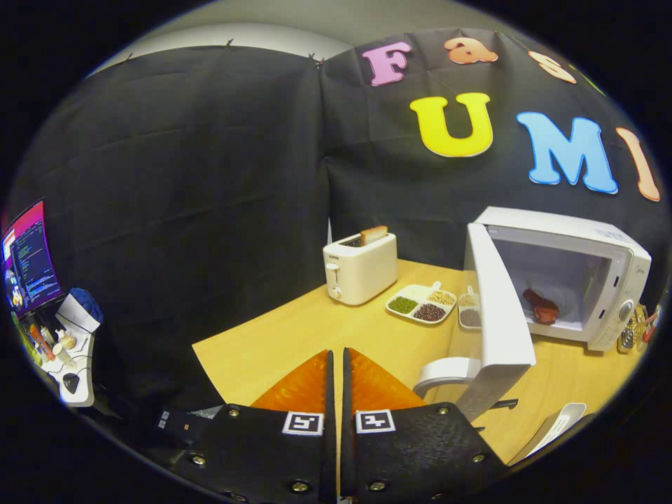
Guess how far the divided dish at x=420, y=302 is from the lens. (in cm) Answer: approx. 52.4 cm
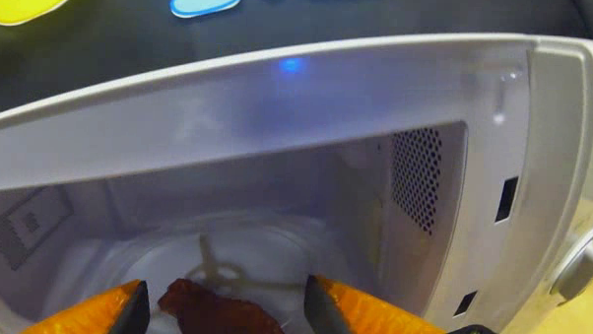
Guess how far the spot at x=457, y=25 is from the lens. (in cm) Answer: approx. 42.2 cm
